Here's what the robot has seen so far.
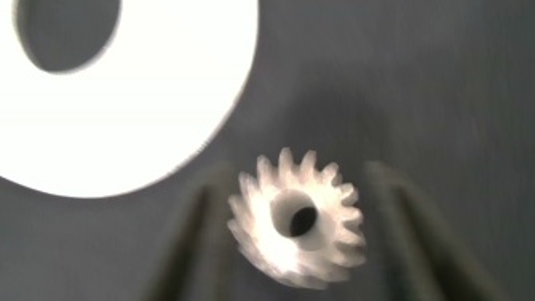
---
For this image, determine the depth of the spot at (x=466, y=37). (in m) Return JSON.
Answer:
{"estimate_m": 0.186}
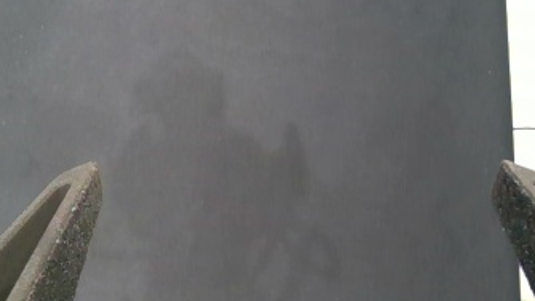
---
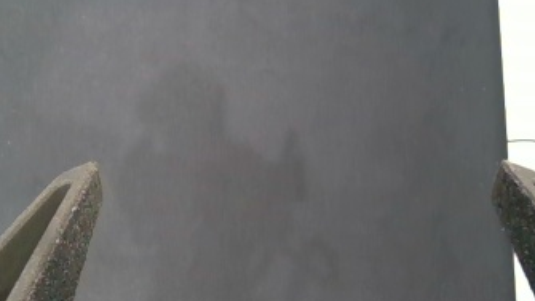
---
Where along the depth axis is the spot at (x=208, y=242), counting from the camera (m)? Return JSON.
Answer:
{"estimate_m": 0.348}
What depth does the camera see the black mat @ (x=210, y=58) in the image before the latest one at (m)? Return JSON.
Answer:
{"estimate_m": 0.379}
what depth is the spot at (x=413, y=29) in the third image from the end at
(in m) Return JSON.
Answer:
{"estimate_m": 0.187}
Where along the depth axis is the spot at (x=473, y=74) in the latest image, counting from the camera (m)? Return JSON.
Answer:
{"estimate_m": 0.445}
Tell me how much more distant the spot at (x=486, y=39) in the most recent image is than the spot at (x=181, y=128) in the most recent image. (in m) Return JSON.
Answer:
{"estimate_m": 0.091}
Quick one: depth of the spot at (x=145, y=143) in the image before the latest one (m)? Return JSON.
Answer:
{"estimate_m": 0.348}
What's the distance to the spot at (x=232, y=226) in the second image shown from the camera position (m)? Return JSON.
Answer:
{"estimate_m": 0.346}
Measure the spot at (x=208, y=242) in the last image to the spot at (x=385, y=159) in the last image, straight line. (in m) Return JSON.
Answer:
{"estimate_m": 0.151}
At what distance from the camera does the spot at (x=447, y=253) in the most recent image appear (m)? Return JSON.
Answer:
{"estimate_m": 0.387}
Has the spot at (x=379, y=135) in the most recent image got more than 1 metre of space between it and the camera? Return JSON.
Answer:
{"estimate": false}
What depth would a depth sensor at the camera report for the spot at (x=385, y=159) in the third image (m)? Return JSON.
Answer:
{"estimate_m": 0.400}
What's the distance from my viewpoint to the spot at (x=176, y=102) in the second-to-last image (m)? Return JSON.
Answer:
{"estimate_m": 0.362}
